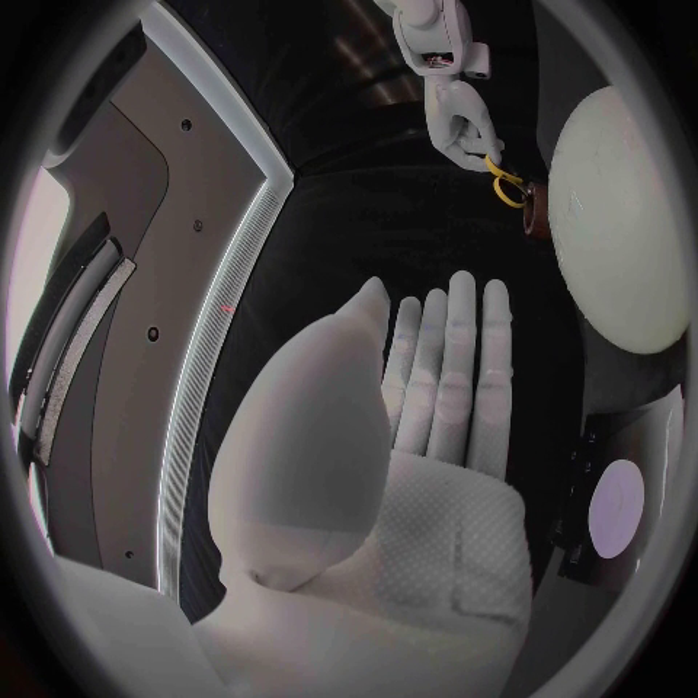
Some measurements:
| farthest of point column 213, row 288 and point column 377, row 269 | Point column 213, row 288 |
| point column 295, row 215 z-depth | 121.1 centimeters |
| point column 327, row 137 distance from lens | 103.7 centimeters |
| camera range to point column 271, row 165 | 117.0 centimeters |
| range point column 327, row 258 to point column 327, row 137 | 79.0 centimeters |
| measured distance point column 271, row 165 to point column 393, row 189 | 98.3 centimeters |
| depth reading for point column 327, row 258 | 92.4 centimeters |
